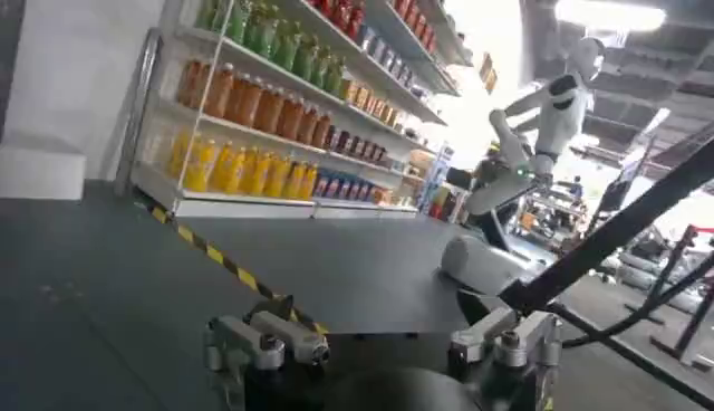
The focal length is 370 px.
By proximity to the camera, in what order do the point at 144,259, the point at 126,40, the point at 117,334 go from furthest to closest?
the point at 126,40 → the point at 144,259 → the point at 117,334

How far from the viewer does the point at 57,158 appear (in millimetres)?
1253

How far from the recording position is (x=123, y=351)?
2.276 ft

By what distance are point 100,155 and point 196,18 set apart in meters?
0.744

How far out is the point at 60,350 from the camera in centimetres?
63.7

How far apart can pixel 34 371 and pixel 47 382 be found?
35mm

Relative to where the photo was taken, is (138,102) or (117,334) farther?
(138,102)

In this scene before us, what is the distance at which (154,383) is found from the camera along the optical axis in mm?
649

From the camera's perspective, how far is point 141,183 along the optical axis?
1.666 meters

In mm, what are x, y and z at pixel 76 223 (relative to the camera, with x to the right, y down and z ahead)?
(-901, 42, 1144)

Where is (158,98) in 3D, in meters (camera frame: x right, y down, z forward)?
(-0.924, -0.514, 1.662)

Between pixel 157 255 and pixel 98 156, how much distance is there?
0.757 m

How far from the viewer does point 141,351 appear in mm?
713

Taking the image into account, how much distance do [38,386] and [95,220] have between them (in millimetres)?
815

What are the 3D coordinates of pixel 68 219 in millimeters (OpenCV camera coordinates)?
(-939, 28, 1160)

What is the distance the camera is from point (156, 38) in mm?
1604

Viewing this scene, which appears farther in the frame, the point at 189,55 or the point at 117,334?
the point at 189,55

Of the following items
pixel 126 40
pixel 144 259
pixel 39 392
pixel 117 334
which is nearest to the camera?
pixel 39 392

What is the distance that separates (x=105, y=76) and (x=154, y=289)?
107.1cm

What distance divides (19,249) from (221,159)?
1.010 metres

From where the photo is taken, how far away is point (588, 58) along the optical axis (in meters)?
2.081

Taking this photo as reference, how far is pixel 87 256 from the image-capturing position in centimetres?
98.2

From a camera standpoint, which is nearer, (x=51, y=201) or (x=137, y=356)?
(x=137, y=356)
